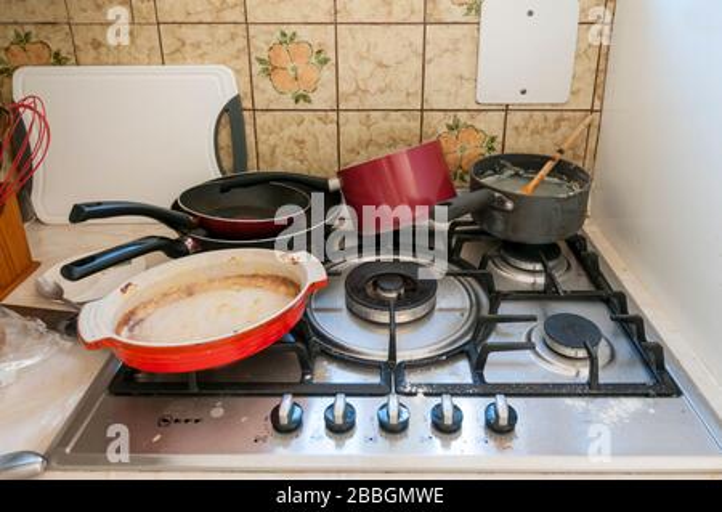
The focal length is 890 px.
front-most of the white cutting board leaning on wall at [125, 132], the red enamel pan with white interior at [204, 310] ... the red enamel pan with white interior
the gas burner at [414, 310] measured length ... 8.9 inches
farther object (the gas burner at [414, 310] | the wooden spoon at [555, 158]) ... the wooden spoon
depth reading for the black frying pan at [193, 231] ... 45.8 inches
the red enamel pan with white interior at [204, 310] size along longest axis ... 11.6 inches
